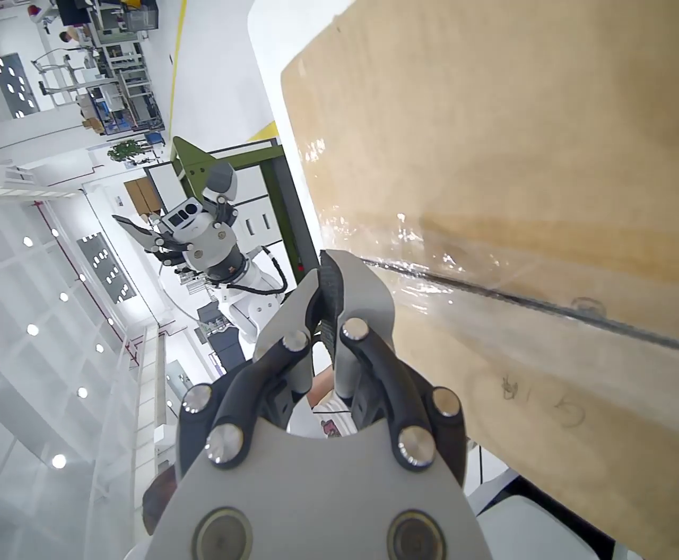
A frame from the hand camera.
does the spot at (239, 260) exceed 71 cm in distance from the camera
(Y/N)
N.

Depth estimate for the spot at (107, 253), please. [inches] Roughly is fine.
216 in.

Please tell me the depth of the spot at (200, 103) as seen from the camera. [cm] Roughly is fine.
292 cm.

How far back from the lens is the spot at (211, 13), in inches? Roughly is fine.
71 in.

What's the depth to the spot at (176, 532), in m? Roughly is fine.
0.04 m.

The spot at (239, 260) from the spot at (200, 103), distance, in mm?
3532 mm.

